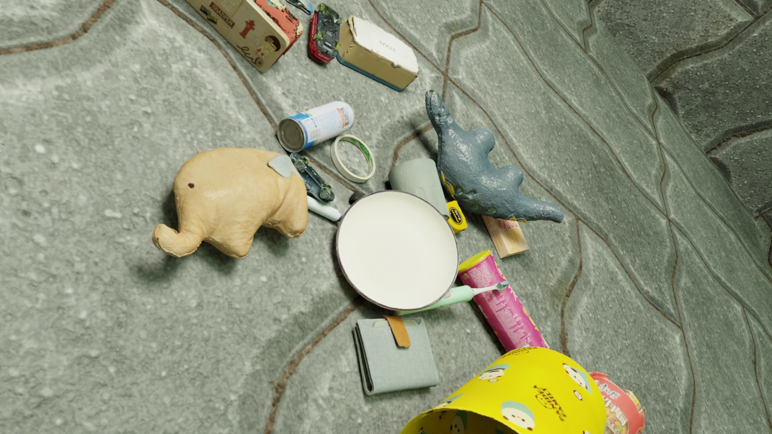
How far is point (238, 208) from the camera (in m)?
0.627
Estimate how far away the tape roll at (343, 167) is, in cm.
91.5
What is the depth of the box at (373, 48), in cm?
106.3
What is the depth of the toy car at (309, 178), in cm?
80.6
